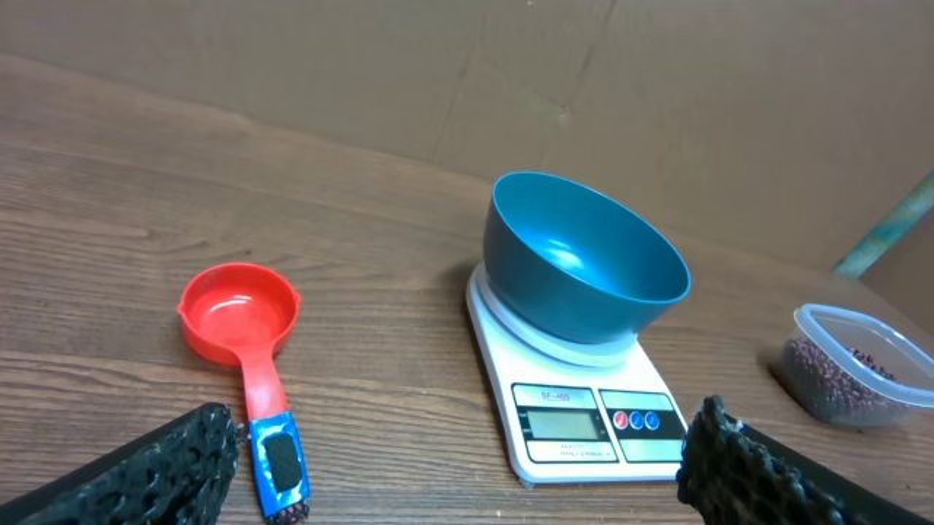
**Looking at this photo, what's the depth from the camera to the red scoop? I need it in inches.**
12

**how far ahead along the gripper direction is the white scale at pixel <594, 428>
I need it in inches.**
7

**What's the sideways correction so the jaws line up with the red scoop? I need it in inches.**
6 to the left

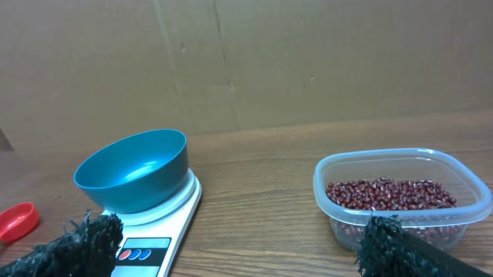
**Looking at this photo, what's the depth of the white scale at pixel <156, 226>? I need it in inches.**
14

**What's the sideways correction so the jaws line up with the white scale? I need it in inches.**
5 to the left

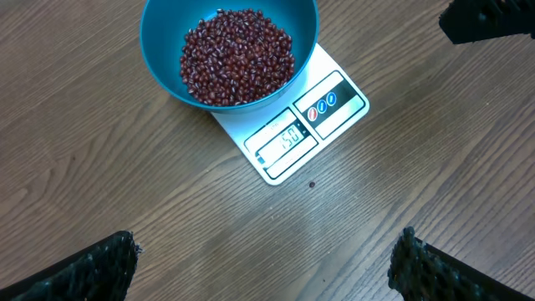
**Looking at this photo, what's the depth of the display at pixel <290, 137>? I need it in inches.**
12

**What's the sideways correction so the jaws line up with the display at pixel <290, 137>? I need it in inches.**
1 to the right

